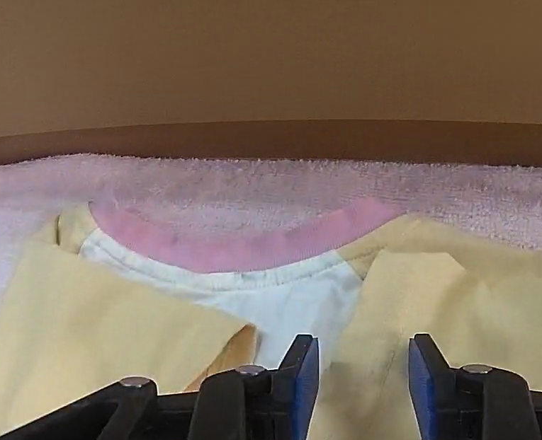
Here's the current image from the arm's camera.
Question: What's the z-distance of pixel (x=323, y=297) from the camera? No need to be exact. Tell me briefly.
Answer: Pixel (x=323, y=297) has a depth from the camera of 191 mm.

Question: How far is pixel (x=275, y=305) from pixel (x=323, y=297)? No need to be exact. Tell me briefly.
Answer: As the crow flies, pixel (x=275, y=305) to pixel (x=323, y=297) is 18 mm.

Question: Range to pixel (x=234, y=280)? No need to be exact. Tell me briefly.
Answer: The depth of pixel (x=234, y=280) is 207 mm.

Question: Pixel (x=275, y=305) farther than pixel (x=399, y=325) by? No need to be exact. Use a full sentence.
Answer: With pixel (x=399, y=325) set to zero depth, pixel (x=275, y=305) sits at 27 mm.

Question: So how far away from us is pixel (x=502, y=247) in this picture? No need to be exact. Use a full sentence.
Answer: The distance from the camera to pixel (x=502, y=247) comes out to 178 mm.

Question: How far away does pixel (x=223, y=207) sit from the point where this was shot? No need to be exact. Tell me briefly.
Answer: The distance between the lens and pixel (x=223, y=207) is 237 mm.

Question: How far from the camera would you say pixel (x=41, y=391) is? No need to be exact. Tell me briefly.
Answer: The distance between the lens and pixel (x=41, y=391) is 195 mm.

